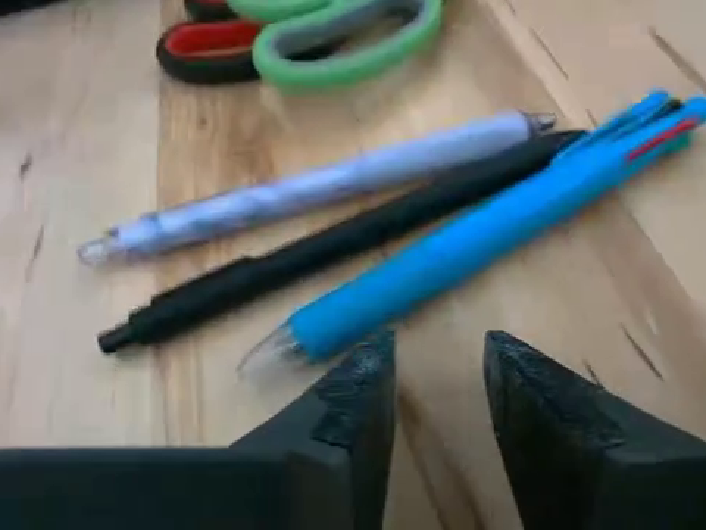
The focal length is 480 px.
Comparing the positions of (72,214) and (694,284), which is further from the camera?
(72,214)

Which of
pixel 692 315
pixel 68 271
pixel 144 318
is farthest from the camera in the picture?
pixel 68 271

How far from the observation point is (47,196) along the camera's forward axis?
173 mm

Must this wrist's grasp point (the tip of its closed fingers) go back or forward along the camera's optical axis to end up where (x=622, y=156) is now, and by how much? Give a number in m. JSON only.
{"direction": "forward", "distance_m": 0.019}

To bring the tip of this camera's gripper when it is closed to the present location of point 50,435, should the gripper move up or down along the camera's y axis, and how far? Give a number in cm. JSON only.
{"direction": "down", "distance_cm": 2.1}

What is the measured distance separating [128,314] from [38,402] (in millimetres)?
29

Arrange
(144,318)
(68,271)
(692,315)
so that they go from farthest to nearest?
(68,271), (144,318), (692,315)

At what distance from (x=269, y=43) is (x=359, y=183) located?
0.237 ft

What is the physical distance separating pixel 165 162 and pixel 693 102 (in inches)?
6.73

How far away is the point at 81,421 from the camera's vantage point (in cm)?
12.3

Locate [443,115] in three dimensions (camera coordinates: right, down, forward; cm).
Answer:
(3.1, -5.1, 16.2)

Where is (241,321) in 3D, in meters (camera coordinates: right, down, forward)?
(-0.029, 0.015, 0.130)

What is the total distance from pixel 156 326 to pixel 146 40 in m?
0.15

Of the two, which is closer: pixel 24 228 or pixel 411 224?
pixel 411 224

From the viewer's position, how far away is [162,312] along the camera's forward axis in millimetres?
130

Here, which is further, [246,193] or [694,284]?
[246,193]

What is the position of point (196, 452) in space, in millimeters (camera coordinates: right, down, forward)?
(-12, 14, 37)

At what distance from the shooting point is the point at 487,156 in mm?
142

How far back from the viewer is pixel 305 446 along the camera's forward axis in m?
0.06

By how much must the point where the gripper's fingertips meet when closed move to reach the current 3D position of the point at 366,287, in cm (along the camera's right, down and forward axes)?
(-1.8, -1.5, 1.0)

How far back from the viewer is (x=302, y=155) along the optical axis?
0.16 meters

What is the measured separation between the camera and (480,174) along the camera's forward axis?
13.6 cm

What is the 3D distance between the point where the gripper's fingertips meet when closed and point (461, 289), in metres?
0.02

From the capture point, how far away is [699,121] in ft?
0.43

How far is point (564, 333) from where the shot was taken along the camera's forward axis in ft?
0.36

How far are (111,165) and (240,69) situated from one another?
0.06 metres

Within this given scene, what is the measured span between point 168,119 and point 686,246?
0.18 m
